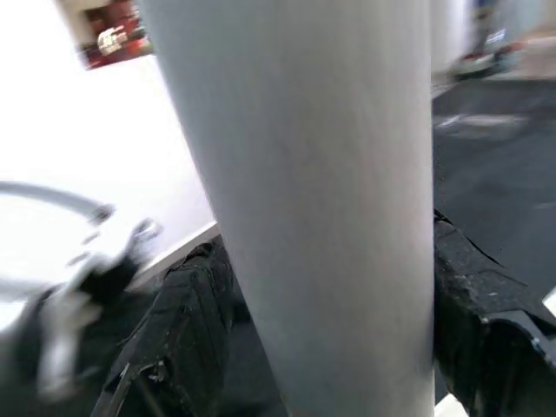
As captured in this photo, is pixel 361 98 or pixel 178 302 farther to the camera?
pixel 178 302

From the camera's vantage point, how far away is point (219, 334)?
7.7 centimetres

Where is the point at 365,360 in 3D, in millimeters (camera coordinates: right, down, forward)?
(16, 28, 64)

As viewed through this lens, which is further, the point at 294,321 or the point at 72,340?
the point at 72,340

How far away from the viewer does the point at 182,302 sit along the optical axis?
0.227ft

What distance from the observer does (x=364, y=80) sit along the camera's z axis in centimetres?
4.5

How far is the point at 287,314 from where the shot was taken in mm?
62

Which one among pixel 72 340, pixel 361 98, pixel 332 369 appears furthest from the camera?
pixel 72 340

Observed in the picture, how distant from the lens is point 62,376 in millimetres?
169

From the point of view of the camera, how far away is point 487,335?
0.06 meters

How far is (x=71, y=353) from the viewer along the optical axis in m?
0.18

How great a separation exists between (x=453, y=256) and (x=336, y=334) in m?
0.03

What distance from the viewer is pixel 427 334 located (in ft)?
0.22

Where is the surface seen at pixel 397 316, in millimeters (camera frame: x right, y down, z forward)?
(20, 19, 60)

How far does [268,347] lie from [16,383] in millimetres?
163

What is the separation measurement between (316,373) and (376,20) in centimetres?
6.1

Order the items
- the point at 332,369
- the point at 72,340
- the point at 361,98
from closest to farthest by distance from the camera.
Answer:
1. the point at 361,98
2. the point at 332,369
3. the point at 72,340

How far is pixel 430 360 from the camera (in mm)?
73

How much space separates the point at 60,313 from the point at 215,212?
17.3 cm

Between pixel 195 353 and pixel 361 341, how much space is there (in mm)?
31

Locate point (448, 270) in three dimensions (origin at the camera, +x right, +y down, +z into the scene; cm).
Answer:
(3.2, 1.2, 6.6)
